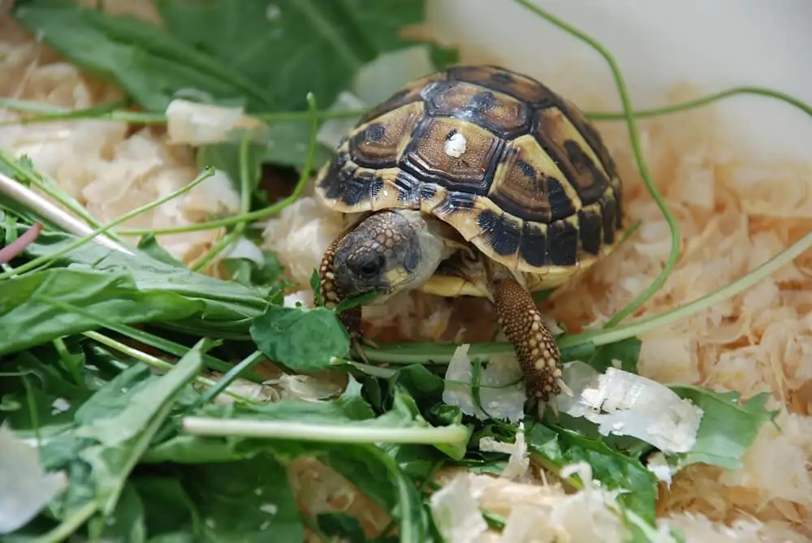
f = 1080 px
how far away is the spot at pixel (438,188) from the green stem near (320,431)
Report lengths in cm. The spot at pixel (438,188) lies at a distance from the green stem near (320,431) of about 5.4 cm.
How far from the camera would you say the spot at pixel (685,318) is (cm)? Looking through the camera, the spot at pixel (685,318) is about 20.2 cm away.
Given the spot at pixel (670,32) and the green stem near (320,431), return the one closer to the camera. Comparing the spot at pixel (670,32) with the green stem near (320,431), the nearer to the camera is the green stem near (320,431).
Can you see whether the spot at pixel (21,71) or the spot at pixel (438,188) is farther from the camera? Between the spot at pixel (438,188) and the spot at pixel (21,71), the one that lies farther from the camera is the spot at pixel (21,71).
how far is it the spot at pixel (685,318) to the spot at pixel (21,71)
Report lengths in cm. A straight line from the spot at pixel (685,318) to the spot at pixel (21,71) would be 14.8 cm long.
